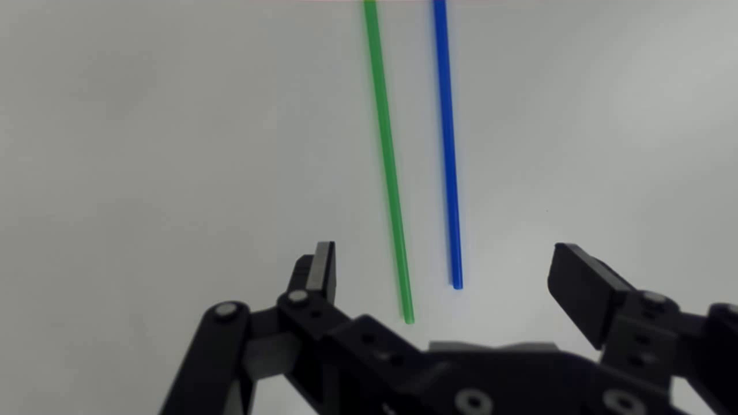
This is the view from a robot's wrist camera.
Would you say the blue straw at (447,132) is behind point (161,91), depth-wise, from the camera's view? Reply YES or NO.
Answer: YES.
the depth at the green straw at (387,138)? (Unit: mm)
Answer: The distance from the camera to the green straw at (387,138) is 286 mm.
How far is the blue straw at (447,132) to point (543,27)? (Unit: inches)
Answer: From the blue straw at (447,132) to point (543,27) it is 4.0 in.
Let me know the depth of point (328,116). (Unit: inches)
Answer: From where the picture was taken, point (328,116) is about 10.9 in away.
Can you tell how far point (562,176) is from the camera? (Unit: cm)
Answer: Relative to the camera, point (562,176) sits at a depth of 32.0 cm.
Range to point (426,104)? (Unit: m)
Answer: The depth of point (426,104) is 0.286 m.
